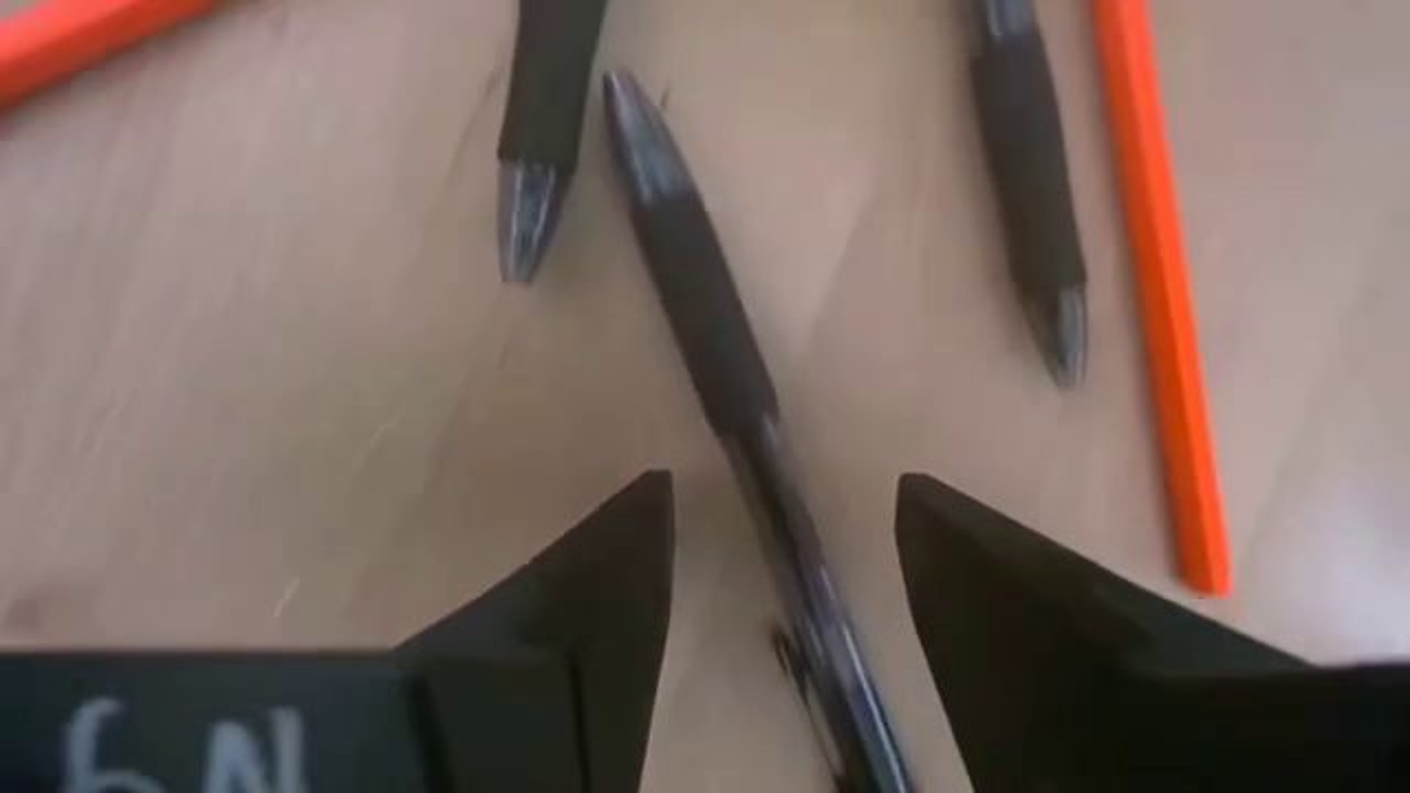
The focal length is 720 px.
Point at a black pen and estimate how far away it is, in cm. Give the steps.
Location: (1016, 95)
Endpoints: (998, 198), (1067, 185)
Apparent size = √((1067 - 998)² + (198 - 185)²) = 70 px
True size ≈ 1.0 cm
Depth = focal length × true size / apparent size = 720 × 1.0 / 70 = 10.3 cm
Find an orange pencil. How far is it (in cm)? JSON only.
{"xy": [1212, 551], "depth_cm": 12.3}
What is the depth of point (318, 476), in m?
0.101
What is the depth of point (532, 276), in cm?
10.2
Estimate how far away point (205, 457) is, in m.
0.098
